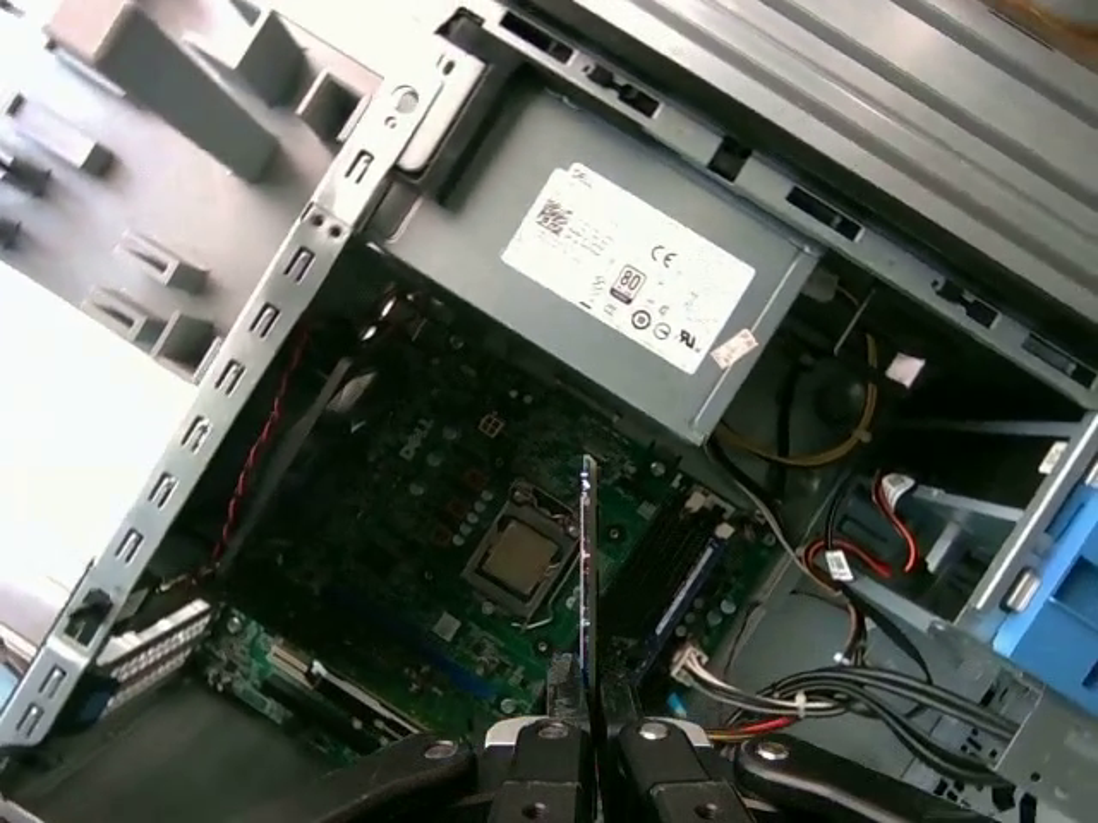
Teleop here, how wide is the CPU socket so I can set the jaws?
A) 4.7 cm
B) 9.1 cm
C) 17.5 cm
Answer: A
